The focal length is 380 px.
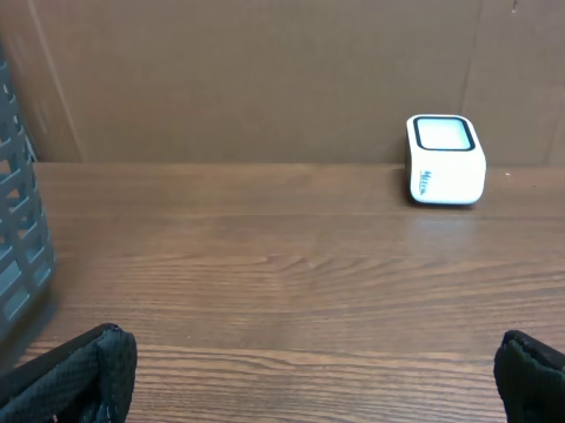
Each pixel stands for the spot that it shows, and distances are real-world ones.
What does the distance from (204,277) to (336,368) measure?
0.541ft

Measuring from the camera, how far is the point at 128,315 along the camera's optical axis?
349 millimetres

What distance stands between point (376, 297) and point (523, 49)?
1.391ft

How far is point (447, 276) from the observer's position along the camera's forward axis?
14.31 inches

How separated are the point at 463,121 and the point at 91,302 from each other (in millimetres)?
496

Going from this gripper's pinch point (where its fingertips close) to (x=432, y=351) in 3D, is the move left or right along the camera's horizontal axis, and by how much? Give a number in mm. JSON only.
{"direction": "right", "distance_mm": 111}

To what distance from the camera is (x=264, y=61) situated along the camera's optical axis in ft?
1.899

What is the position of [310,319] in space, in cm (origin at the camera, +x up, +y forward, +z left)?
(-9.3, 33.0, -2.4)

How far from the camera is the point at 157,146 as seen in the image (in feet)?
2.247

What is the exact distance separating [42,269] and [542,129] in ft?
2.155

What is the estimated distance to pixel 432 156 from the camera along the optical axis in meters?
0.456

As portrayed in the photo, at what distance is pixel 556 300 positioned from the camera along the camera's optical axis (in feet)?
1.066

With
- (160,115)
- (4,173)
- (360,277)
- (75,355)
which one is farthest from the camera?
(160,115)

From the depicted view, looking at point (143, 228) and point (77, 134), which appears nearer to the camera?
point (143, 228)

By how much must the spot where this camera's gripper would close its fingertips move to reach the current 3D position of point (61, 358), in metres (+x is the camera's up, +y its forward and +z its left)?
(0.005, -0.018, 0.049)

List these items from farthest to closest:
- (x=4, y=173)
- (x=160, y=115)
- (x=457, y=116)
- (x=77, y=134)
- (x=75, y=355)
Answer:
1. (x=77, y=134)
2. (x=160, y=115)
3. (x=457, y=116)
4. (x=4, y=173)
5. (x=75, y=355)

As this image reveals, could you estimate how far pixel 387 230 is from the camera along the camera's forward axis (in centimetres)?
43.8

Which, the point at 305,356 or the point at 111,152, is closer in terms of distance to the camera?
the point at 305,356

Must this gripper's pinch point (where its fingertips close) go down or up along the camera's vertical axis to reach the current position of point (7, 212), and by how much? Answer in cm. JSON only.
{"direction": "up", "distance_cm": 3.4}

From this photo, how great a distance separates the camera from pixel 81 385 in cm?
8.2

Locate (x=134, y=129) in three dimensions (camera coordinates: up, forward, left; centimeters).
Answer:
(14.0, 67.6, 25.2)

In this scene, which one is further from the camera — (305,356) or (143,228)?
(143,228)

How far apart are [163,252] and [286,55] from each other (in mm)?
338

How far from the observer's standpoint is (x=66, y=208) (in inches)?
21.06

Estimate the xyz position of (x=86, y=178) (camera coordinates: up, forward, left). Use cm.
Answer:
(5.2, 61.9, 30.4)

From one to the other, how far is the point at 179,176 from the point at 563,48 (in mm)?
581

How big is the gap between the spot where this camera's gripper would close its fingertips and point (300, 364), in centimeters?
21.2
